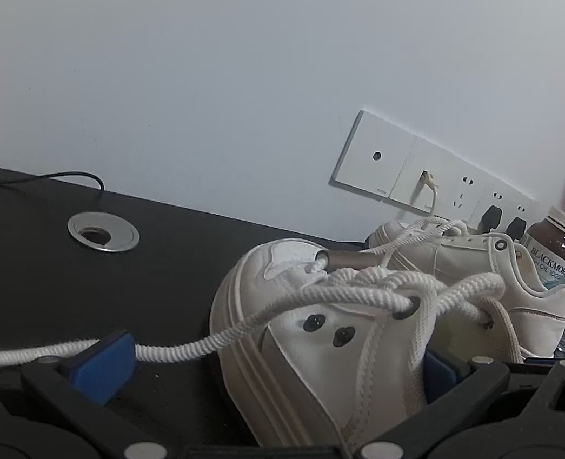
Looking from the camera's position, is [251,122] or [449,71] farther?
[449,71]

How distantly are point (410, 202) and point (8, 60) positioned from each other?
0.498 meters

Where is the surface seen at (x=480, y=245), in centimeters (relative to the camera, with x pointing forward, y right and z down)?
(34.7, 18.7, 1.4)

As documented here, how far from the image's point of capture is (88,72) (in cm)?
32.6

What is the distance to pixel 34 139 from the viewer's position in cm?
33.2

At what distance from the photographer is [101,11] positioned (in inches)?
11.98

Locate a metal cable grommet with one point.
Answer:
(104,231)

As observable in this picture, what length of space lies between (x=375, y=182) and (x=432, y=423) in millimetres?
441

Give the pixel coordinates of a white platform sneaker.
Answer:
(306,352)

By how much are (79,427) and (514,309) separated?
13.51 inches

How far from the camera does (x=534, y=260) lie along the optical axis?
0.511m

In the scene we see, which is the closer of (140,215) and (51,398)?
(51,398)

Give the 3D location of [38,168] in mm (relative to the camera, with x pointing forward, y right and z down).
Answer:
(343, -240, -61)

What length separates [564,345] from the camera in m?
0.437

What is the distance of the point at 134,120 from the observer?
0.363 meters

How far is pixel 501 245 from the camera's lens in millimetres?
333

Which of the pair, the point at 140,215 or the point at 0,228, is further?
the point at 140,215

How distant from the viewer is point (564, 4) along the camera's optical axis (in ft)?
1.529

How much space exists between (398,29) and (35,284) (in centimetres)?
43.5
